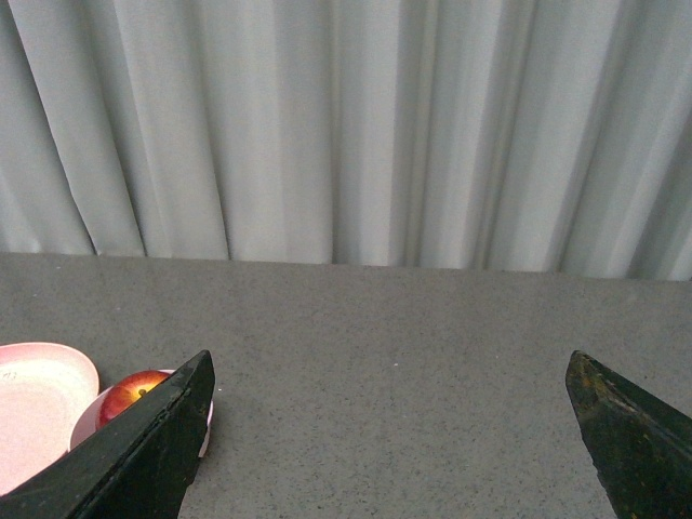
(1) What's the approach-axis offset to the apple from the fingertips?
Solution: ~0.203 meters.
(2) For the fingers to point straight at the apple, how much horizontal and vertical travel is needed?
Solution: Left: 0.196 meters; down: 0.216 meters.
